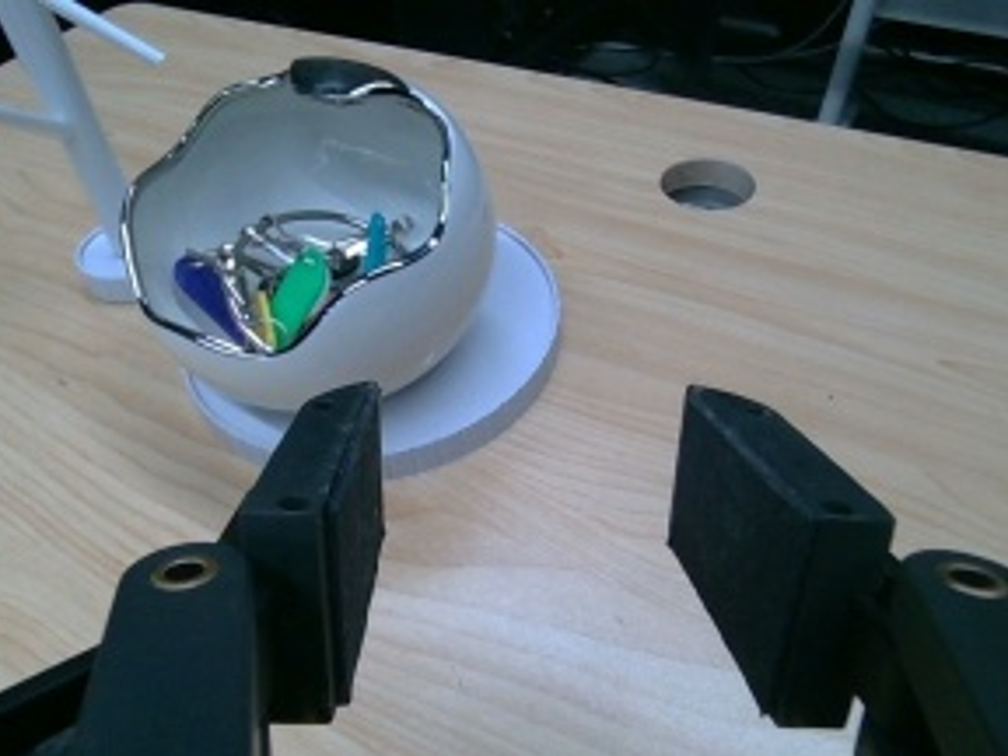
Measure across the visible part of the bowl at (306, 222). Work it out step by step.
Physical size ≈ 13.0 cm
Opposite edges: (142, 305), (482, 173)
Size in pixels = √((482 − 142)² + (305 − 173)²) = 365 px
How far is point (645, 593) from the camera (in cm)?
25.7
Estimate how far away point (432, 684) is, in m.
0.242
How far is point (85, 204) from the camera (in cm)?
44.7
